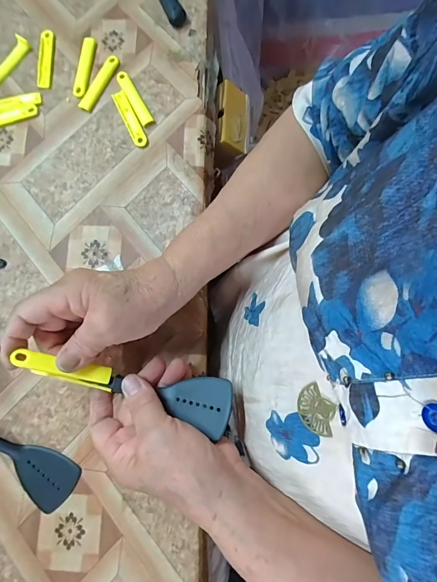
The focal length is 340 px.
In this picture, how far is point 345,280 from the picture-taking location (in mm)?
177

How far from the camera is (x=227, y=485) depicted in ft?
0.772

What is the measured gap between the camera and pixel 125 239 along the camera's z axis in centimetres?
35.7

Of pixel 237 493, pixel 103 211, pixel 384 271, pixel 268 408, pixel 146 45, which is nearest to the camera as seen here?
pixel 384 271

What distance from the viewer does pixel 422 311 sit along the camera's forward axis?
15.2 cm

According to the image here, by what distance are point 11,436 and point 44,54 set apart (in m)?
0.430

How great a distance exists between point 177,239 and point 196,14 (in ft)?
1.019

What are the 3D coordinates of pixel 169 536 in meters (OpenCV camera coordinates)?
(-0.044, 0.223, 0.305)

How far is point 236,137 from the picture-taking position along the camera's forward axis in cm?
41.2

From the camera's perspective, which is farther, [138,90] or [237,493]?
[138,90]

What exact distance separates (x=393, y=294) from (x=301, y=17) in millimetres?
1111

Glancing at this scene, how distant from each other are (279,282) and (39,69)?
0.386 meters

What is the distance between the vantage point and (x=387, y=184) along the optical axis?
0.528 feet

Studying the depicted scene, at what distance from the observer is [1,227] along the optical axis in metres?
0.363

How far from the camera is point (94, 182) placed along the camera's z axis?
369 millimetres

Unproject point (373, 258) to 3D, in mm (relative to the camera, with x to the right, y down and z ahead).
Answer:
(77, -16, 168)

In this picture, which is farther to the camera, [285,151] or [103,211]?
[103,211]

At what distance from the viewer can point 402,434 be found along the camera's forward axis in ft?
0.505

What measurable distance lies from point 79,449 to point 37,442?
0.041 meters

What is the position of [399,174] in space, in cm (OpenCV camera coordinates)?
(8.4, -5.4, 15.7)

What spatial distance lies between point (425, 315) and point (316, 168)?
188mm

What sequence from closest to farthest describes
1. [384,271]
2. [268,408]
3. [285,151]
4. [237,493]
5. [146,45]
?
[384,271]
[237,493]
[268,408]
[285,151]
[146,45]
